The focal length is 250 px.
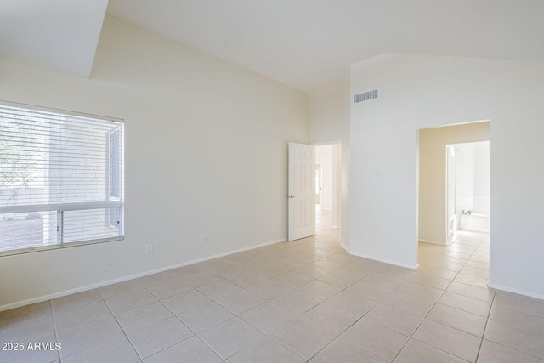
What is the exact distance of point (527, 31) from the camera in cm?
224

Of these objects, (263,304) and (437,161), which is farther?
(437,161)

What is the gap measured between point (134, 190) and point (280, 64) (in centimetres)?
311

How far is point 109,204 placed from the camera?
319 cm

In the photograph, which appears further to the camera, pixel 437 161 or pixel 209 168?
pixel 437 161

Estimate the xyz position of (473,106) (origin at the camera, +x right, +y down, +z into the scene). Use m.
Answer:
(2.59, -0.96, 3.24)

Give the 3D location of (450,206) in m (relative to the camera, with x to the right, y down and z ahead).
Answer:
(4.03, 0.56, 5.69)

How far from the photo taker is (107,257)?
3.16 metres

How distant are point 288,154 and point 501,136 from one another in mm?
3374

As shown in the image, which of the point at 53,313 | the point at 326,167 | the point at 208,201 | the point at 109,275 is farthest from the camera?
the point at 326,167

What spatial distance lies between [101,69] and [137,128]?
0.78 m

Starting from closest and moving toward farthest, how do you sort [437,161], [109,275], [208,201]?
[109,275] < [208,201] < [437,161]

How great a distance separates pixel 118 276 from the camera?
3.25 metres

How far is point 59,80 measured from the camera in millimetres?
2834

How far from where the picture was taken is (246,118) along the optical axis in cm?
468

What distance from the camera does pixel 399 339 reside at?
2107 mm

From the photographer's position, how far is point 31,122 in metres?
2.70

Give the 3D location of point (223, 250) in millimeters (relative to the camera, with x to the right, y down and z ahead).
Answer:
(-832, 1193, 4359)

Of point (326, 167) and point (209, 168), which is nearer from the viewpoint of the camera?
point (209, 168)

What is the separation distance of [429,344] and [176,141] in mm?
3714

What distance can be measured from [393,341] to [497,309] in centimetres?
146

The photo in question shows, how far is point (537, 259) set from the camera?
2861mm

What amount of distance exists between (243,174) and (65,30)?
9.96 feet
